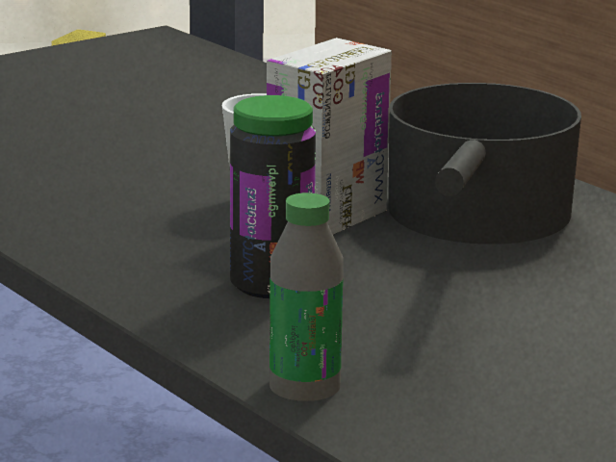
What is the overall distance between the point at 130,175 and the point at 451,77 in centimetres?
61.3

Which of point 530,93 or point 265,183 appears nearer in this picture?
point 265,183

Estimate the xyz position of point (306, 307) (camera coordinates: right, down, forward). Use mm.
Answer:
(-1, 53, 1219)

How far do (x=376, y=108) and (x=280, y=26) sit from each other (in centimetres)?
201.9

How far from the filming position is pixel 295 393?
1244 millimetres

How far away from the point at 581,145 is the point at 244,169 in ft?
2.42

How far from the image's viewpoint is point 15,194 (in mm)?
1624

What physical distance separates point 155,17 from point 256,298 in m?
2.15

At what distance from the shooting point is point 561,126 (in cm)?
160.9

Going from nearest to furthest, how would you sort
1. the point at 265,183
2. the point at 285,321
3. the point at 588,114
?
the point at 285,321, the point at 265,183, the point at 588,114

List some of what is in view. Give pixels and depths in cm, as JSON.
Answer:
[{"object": "bottle", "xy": [306, 303], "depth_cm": 121.8}, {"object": "pot", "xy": [506, 173], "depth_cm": 150.3}]

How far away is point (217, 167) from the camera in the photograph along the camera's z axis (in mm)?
1701

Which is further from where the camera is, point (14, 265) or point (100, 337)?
point (14, 265)

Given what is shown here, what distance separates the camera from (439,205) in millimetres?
1526

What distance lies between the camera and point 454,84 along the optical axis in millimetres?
1643

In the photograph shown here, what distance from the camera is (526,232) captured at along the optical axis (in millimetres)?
1531

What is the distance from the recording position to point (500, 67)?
2.10 metres

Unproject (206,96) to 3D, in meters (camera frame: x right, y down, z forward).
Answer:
(-0.110, -0.145, 1.916)
